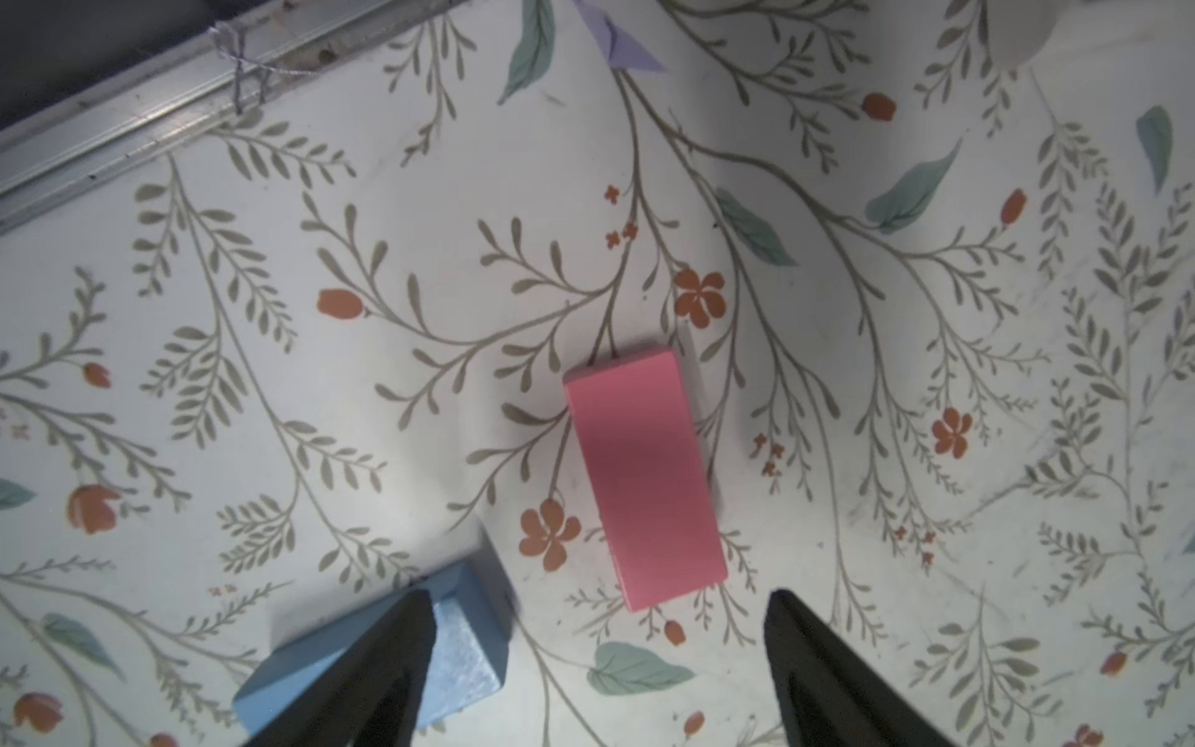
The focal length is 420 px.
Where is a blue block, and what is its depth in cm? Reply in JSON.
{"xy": [465, 639], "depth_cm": 10.5}
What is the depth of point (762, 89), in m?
0.11
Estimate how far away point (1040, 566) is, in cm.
13.8
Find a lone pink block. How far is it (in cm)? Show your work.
Pixel: (644, 478)
Edges: (592, 490), (704, 458)
Apparent size = sqrt((704 - 592)**2 + (490 - 458)**2) = 116 px
Real size ~ 2.9 cm
Distance from the camera = focal length * real size / apparent size = 420 * 2.9 / 116 = 10.5 cm
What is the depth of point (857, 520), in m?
0.13
